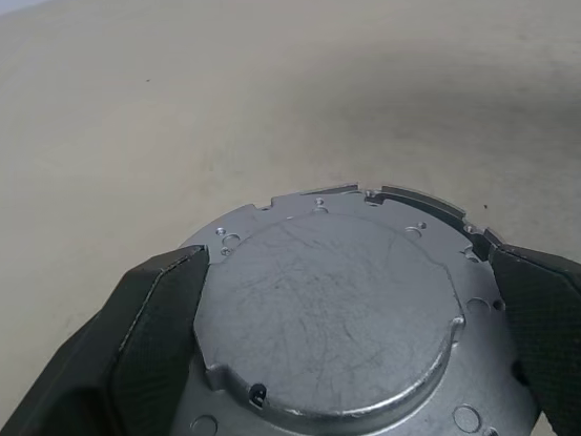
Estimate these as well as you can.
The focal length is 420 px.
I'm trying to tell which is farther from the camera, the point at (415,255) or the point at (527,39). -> point at (527,39)
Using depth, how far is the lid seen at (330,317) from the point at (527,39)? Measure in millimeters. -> 253
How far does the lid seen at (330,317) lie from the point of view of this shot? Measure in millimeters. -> 86
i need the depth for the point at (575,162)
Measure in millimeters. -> 171
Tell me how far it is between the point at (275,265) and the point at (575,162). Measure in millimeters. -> 148
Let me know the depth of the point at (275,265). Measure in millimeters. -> 99
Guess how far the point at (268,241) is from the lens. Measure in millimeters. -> 106
